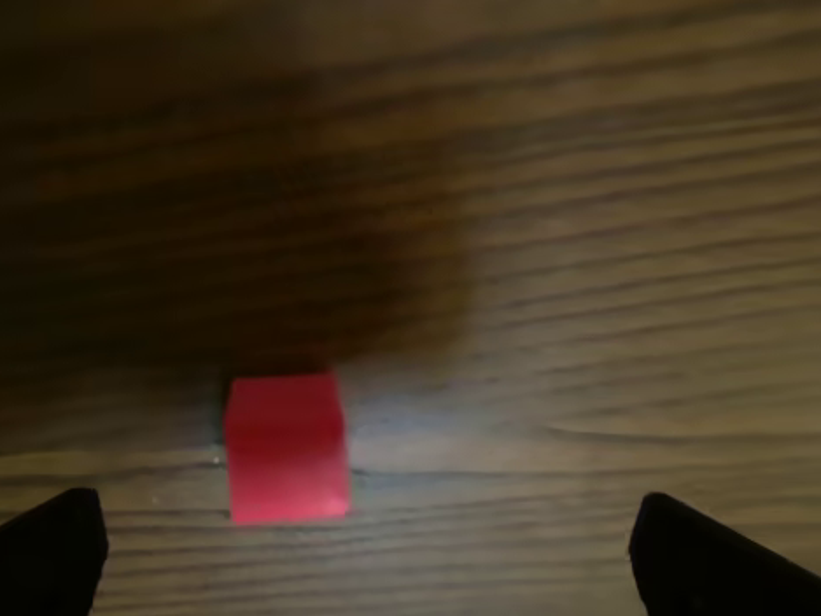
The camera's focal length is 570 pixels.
[request] With respect to the gripper, is the red cube located at 287,448 located on the left or on the right?
[reply] Left for the red cube located at 287,448.
[request] The red cube located at 287,448 is how far from the camera?
[reply] 12.1 centimeters, roughly.
